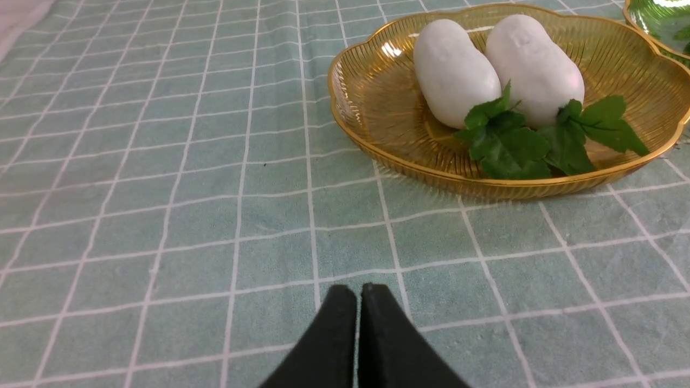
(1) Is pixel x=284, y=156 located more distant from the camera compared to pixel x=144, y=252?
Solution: Yep
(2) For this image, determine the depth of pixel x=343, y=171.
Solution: ~34.7 cm
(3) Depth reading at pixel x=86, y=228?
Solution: ~32.5 cm
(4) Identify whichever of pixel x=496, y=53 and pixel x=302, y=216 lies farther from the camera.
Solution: Pixel x=496, y=53
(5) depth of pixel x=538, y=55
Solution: ~33.5 cm
